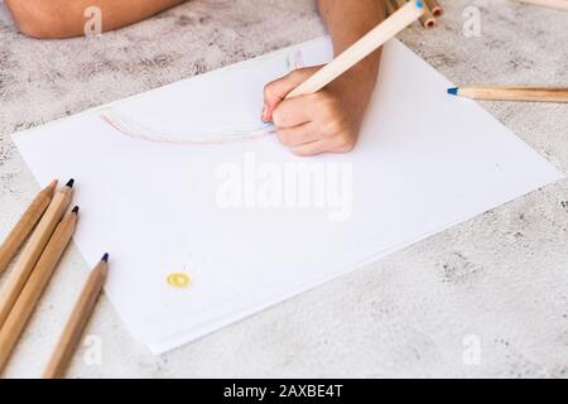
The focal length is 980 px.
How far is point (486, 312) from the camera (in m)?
0.600
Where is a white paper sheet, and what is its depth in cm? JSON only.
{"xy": [272, 244], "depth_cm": 62.5}
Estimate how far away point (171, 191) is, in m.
0.652
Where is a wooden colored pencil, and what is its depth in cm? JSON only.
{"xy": [77, 322], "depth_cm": 57.2}
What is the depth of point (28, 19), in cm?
75.9
